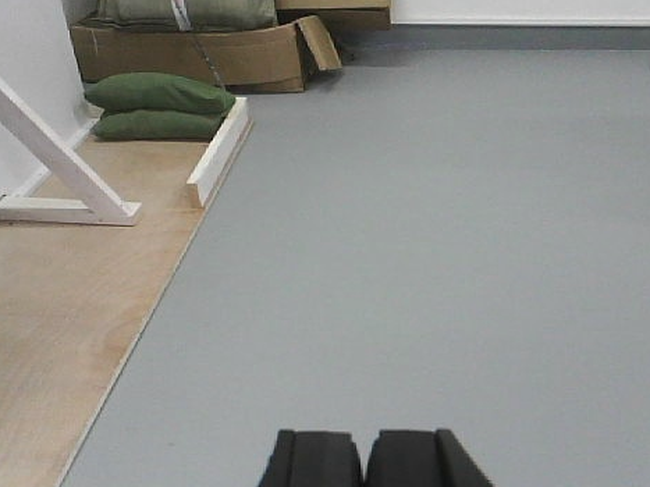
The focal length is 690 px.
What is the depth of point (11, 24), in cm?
199.2
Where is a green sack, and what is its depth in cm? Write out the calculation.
Location: (131, 91)
Endpoints: (87, 90), (231, 95)
Size in pixels = sqrt((231 - 87)^2 + (95 - 90)^2) = 144 px
True size ≈ 48.2 cm
Depth = focal length * true size / size in pixels = 690 * 48.2 / 144 = 231.0 cm
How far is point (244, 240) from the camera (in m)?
1.878
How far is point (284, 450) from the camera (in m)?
0.130
